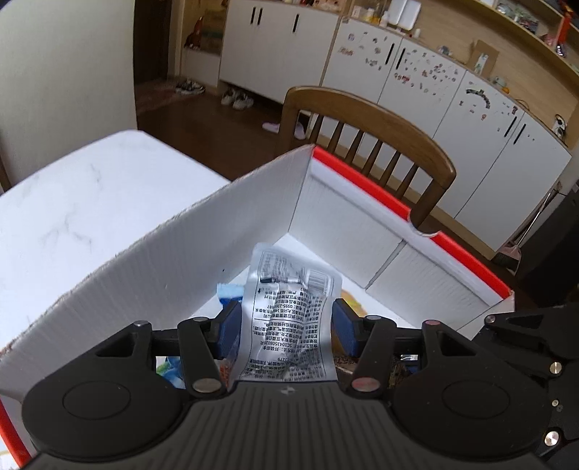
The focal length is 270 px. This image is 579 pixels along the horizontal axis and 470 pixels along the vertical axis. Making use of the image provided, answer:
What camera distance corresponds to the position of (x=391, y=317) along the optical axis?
0.813 feet

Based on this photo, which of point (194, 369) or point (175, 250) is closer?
point (194, 369)

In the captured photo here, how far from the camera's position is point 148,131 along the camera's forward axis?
5.579ft

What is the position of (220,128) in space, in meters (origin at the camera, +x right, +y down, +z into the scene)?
(-0.497, -0.839, 1.866)

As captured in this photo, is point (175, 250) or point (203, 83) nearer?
point (175, 250)

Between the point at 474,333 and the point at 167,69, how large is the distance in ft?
10.509

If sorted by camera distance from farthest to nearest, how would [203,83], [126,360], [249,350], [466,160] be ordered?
[203,83] > [466,160] > [249,350] > [126,360]

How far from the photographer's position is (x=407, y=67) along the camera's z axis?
1.230m

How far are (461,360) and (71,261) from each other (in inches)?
12.13

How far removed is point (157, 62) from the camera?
7.018 ft

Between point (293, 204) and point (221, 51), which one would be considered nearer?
point (293, 204)

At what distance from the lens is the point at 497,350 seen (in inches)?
4.20

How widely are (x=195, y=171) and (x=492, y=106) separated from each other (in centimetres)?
160.0

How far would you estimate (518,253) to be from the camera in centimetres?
145.2

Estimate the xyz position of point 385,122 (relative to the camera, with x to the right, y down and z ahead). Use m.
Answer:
(0.234, -0.282, 0.571)

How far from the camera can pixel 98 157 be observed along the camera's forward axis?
31.3 cm

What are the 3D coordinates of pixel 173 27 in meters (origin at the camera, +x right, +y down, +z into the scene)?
(-1.148, -2.156, 1.908)

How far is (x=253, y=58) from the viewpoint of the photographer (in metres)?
1.767

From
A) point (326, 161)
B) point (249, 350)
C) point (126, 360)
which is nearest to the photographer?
point (126, 360)

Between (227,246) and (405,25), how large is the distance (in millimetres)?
1954

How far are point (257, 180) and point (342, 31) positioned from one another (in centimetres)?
174.3

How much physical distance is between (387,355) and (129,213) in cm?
28.9

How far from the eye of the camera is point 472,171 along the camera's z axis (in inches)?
52.66
